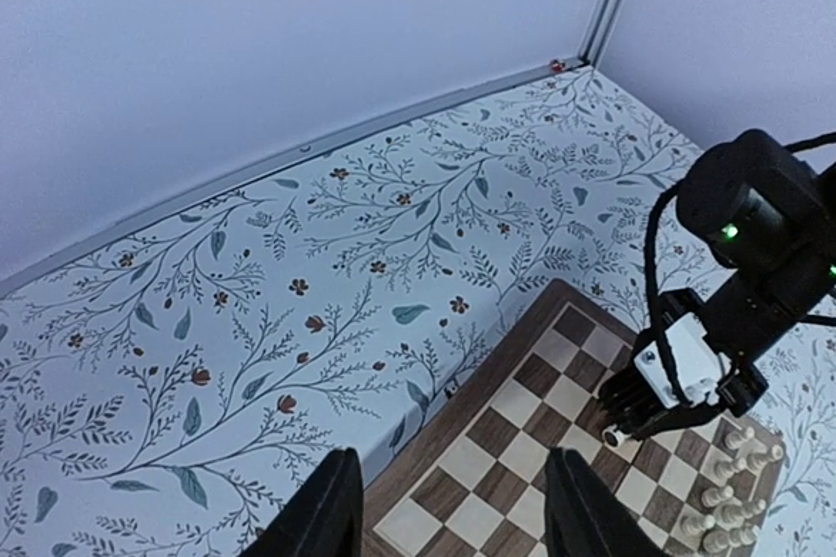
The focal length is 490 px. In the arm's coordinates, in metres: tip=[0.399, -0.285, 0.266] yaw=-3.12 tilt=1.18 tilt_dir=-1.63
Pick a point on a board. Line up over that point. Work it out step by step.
Board: pixel (458, 503)
Where the gripper would land: (385, 543)
Gap right in the image ≈ 0.048 m
Gap up in the image ≈ 0.031 m
Image right, in the arm's axes = (cos(yaw), sin(yaw)) = (cos(-3.12), sin(-3.12)) = (-1.000, -0.022)
Image up, in the arm's axes = (-sin(yaw), cos(yaw)) = (0.022, -1.000)
Move = gap right × image right + gap up × image up = 0.048 × (-1.000, -0.022) + 0.031 × (0.022, -1.000) = (-0.047, -0.032) m
Target = tip + move = (0.399, -0.285) + (-0.047, -0.032) = (0.352, -0.317) m
Distance to move = √((-0.047)² + (-0.032)²) = 0.057 m
Already lined up (within 0.02 m)? 0.057 ≥ 0.02, so no
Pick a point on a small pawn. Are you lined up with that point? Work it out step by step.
Small pawn: pixel (736, 439)
Where the gripper would land: (385, 543)
Gap right in the image ≈ 0.287 m
Gap up in the image ≈ 0.066 m
Image right, in the arm's axes = (cos(yaw), sin(yaw)) = (cos(-3.12), sin(-3.12)) = (-1.000, -0.022)
Image up, in the arm's axes = (-sin(yaw), cos(yaw)) = (0.022, -1.000)
Move = gap right × image right + gap up × image up = 0.287 × (-1.000, -0.022) + 0.066 × (0.022, -1.000) = (-0.286, -0.072) m
Target = tip + move = (0.399, -0.285) + (-0.286, -0.072) = (0.113, -0.357) m
Distance to move = √((-0.286)² + (-0.072)²) = 0.295 m
Lined up (within 0.02 m)? 0.295 ≥ 0.02, so no
